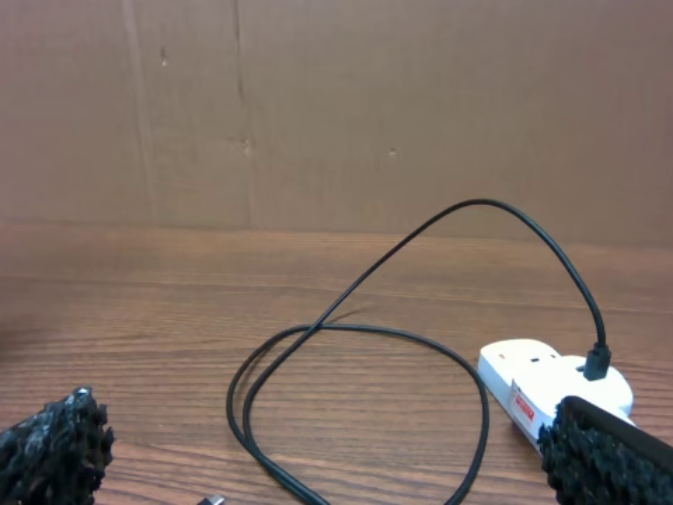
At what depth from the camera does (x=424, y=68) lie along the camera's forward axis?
54.4 centimetres

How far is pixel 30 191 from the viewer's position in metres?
0.66

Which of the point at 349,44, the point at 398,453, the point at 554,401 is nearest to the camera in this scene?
the point at 554,401

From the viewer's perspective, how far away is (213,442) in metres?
0.31

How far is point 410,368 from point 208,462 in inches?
6.86

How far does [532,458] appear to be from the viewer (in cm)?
30.3

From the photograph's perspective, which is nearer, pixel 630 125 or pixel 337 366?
pixel 337 366

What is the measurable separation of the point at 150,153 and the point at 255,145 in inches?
5.84

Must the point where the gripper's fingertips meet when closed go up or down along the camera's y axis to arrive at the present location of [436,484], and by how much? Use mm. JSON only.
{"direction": "down", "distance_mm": 111}

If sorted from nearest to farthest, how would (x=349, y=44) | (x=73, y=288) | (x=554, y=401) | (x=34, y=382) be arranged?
(x=554, y=401), (x=34, y=382), (x=73, y=288), (x=349, y=44)

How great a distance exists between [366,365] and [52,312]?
0.32 metres

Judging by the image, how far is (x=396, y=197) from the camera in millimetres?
614

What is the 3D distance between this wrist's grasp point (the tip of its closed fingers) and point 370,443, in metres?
0.24

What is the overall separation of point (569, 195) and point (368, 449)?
1.485 ft

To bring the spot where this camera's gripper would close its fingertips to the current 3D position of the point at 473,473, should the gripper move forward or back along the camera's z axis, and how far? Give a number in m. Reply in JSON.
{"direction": "forward", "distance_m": 0.195}

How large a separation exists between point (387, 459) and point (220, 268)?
0.32 metres

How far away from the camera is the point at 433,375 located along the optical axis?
1.236ft

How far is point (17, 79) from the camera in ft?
1.94

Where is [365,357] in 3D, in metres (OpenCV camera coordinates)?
(0.025, 0.091, 0.397)

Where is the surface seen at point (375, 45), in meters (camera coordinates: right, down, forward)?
(0.046, -0.246, 0.538)

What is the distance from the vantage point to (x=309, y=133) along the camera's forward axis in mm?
589

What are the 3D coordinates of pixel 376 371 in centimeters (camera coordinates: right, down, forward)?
(3.3, 9.9, 38.2)

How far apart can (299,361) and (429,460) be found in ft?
0.45

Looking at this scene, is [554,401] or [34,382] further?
[34,382]

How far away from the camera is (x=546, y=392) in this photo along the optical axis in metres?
0.28

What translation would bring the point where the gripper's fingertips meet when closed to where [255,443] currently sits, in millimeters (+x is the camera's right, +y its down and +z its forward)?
(-54, 96, 215)

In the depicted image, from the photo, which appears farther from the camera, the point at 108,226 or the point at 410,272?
the point at 108,226
